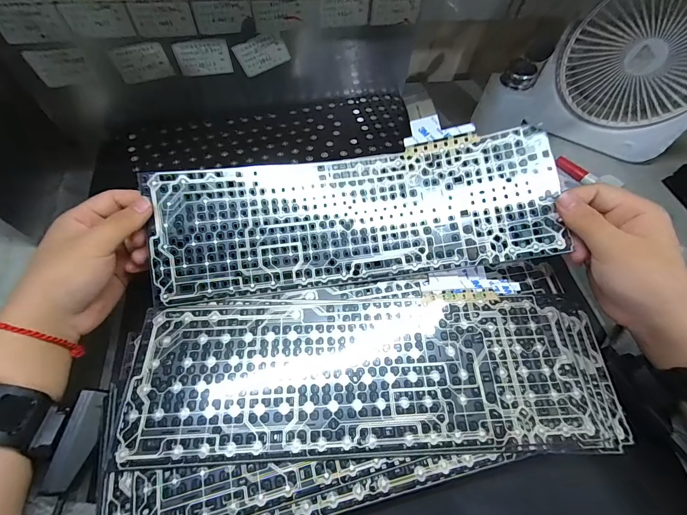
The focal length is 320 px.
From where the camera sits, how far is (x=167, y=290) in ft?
0.95

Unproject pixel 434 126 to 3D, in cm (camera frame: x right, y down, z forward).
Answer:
(9.0, -12.9, 31.9)

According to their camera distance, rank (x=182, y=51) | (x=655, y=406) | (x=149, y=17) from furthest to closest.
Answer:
(x=182, y=51) → (x=149, y=17) → (x=655, y=406)

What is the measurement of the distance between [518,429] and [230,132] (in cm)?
45.2

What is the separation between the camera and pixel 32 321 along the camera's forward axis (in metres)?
0.23

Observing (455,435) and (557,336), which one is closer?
(455,435)

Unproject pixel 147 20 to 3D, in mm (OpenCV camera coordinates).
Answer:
(-210, -253, 346)

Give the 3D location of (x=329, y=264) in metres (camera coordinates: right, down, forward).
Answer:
(-0.014, 0.007, 0.305)

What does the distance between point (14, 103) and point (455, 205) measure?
20.40 inches

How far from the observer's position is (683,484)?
0.893 ft

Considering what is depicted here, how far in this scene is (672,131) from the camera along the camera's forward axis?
41.4cm

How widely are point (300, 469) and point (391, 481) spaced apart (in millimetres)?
67

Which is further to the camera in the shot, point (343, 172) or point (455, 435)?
point (343, 172)

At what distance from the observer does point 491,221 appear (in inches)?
11.52

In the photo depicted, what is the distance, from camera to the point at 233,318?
286 millimetres

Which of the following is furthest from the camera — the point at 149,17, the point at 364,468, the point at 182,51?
the point at 182,51

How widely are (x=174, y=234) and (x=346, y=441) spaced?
0.23 m

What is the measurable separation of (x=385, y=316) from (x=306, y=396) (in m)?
0.09

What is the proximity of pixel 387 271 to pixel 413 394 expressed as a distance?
0.11m

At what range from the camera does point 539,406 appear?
259 mm

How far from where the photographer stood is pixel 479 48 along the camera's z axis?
0.57 meters

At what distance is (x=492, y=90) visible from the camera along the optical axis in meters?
0.44

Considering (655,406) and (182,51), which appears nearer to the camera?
(655,406)
